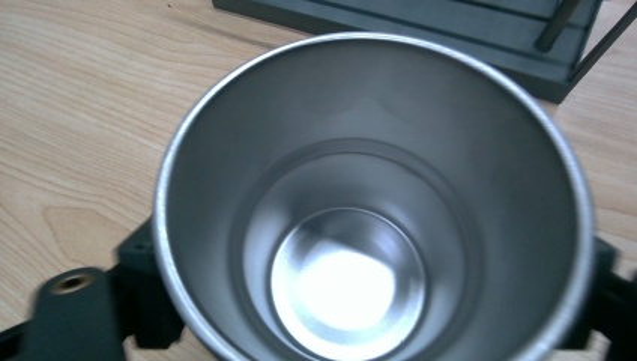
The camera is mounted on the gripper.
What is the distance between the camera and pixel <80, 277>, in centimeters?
roughly 6.2 cm
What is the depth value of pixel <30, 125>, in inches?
roughly 7.4 in
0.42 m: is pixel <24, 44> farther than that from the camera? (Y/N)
N
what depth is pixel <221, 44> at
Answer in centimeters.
roughly 21.4 cm
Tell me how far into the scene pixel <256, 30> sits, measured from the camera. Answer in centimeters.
roughly 21.8 cm
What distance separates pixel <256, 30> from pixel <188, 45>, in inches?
roughly 1.8 in
